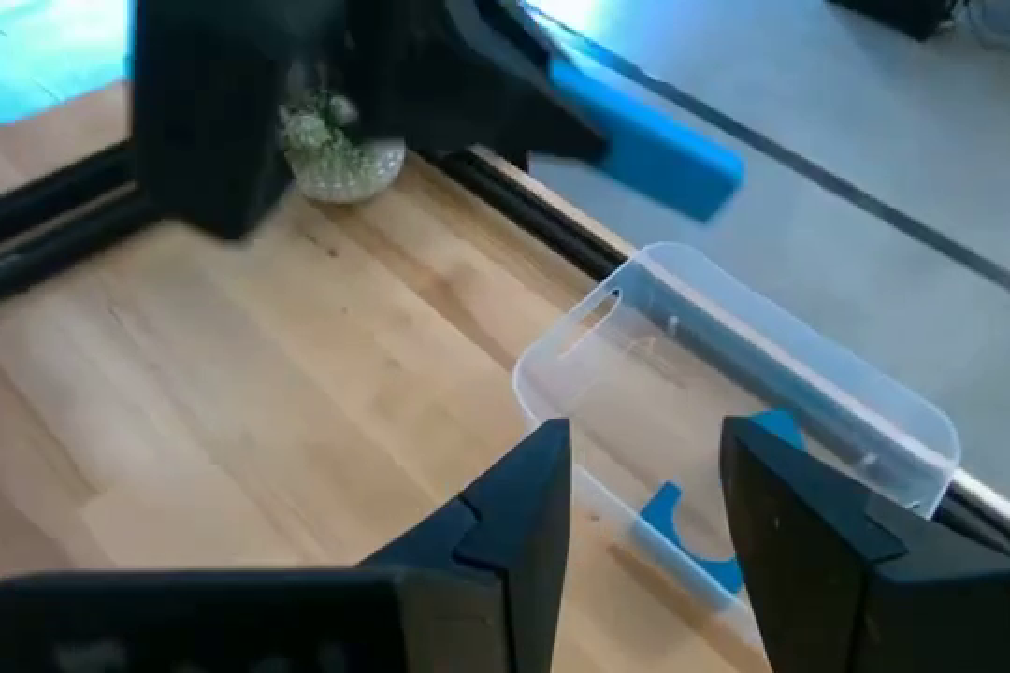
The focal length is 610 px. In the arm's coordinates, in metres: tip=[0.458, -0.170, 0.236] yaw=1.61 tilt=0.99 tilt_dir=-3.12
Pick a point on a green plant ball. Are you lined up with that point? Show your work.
Green plant ball: at (331, 139)
Going straight down, the gripper lands at: (604, 659)
Gap right in the image ≈ -0.176 m
Gap up in the image ≈ 0.278 m
Image right, in the arm's axes = (cos(yaw), sin(yaw)) = (cos(1.61), sin(1.61)) = (-0.039, 0.999)
Image up, in the arm's axes = (-sin(yaw), cos(yaw)) = (-0.999, -0.039)
Move = gap right × image right + gap up × image up = -0.176 × (-0.039, 0.999) + 0.278 × (-0.999, -0.039) = (-0.271, -0.187) m
Goal = tip + move = (0.458, -0.170) + (-0.271, -0.187) = (0.187, -0.357) m
Length of the move = √((-0.271)² + (-0.187)²) = 0.329 m
Lined up (within 0.02 m)? 0.329 ≥ 0.02, so no
